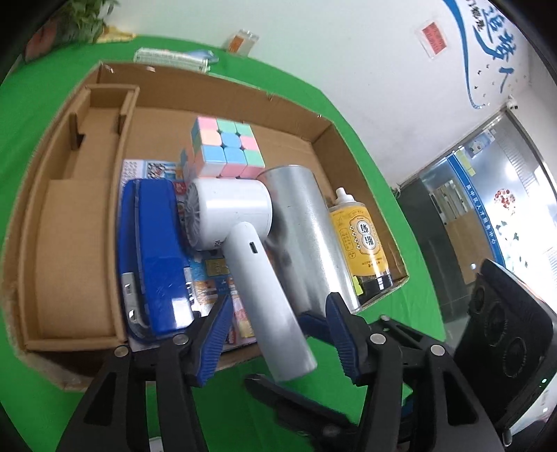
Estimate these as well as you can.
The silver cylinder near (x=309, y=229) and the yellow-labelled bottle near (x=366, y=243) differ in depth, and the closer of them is the silver cylinder.
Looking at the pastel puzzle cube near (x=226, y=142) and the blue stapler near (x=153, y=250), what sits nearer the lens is the blue stapler.
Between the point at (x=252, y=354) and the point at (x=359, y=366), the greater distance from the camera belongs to the point at (x=252, y=354).
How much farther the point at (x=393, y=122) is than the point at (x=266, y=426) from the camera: 1057 millimeters.
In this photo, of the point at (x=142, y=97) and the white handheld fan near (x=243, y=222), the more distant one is the point at (x=142, y=97).
